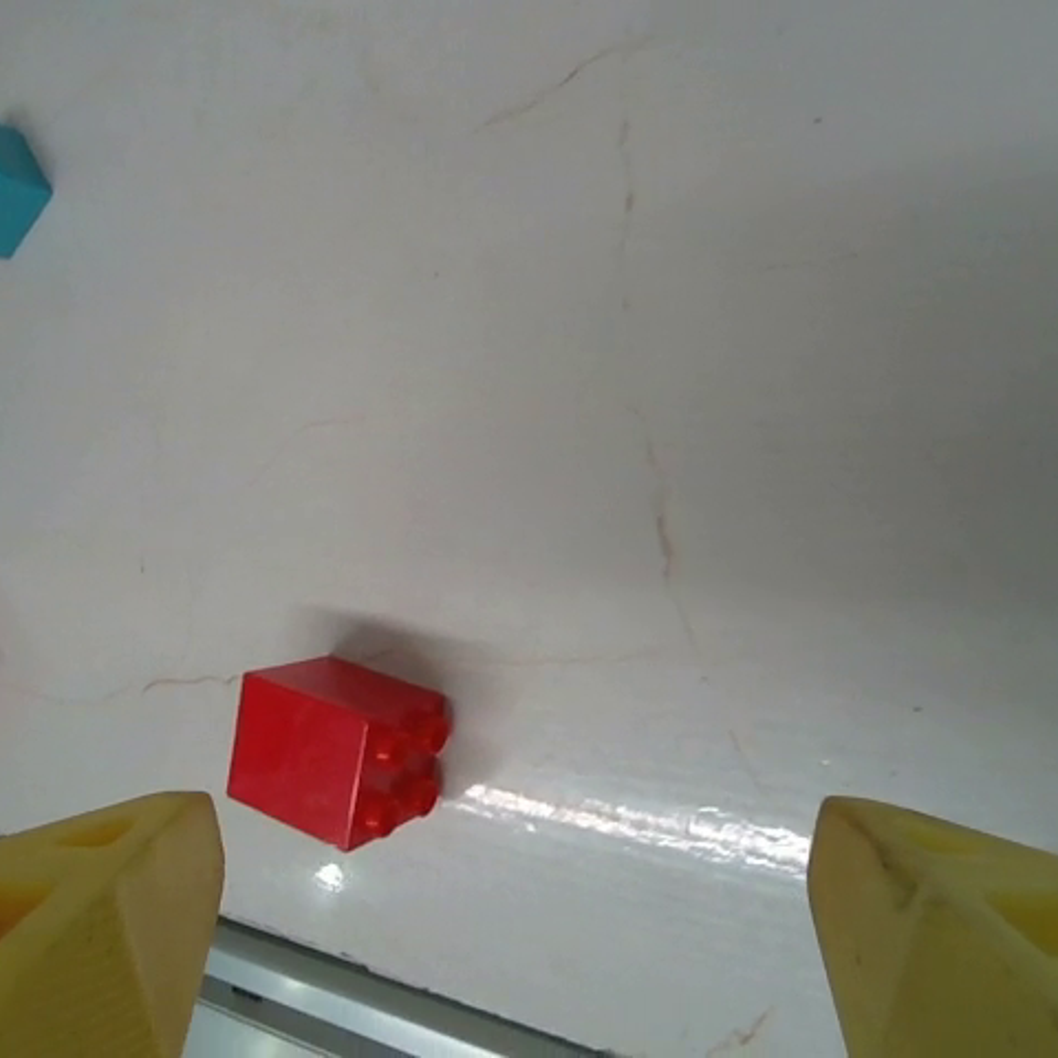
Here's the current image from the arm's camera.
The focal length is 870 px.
Prompt: If you pull the red lego at 340,739 toward the centre of the photo, on which side of it are you, right or left?
Response: Right

Prompt: Which way should the red lego at 340,739 be pushed to move it toward the nearest side edge of the photo, left or right?
Response: Left

